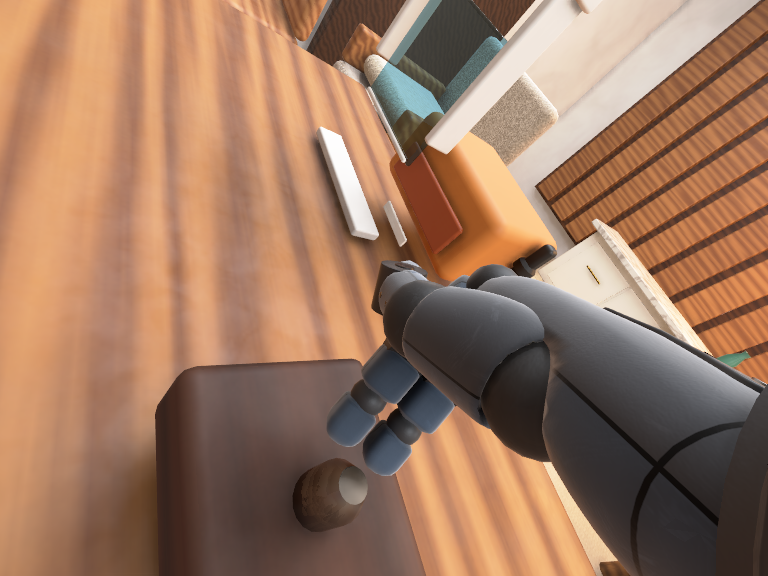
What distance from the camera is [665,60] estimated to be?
331.2 centimetres

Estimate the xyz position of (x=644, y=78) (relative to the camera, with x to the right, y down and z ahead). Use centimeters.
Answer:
(245.1, -197.1, 342.2)

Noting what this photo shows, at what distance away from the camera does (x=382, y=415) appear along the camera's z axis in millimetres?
296

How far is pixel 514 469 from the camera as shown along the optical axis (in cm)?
36.2

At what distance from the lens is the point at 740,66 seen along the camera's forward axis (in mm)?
2830

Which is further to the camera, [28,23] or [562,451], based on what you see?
[28,23]

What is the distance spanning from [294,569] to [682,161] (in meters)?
4.026

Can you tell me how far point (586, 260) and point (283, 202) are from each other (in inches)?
123.53

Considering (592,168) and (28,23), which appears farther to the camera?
(592,168)

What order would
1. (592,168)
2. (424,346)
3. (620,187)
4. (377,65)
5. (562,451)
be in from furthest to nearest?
(592,168)
(620,187)
(377,65)
(424,346)
(562,451)

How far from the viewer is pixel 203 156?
1.088 ft

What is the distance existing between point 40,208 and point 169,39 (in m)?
0.286

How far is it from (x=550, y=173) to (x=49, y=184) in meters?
4.346

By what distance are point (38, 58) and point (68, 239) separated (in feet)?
0.570

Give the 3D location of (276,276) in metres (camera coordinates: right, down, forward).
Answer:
(-0.091, -0.010, 0.307)

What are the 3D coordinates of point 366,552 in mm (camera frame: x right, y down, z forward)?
(-7, 112, 154)

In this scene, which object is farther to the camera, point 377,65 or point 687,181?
point 687,181

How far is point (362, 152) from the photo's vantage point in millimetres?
542

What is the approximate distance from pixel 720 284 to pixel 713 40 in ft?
6.663

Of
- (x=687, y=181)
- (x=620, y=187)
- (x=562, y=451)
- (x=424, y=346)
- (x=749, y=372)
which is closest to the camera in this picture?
(x=562, y=451)

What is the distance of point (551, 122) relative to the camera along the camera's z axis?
1.530 metres

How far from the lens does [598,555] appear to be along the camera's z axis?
158.5cm

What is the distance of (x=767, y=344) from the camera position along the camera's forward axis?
8.603 ft
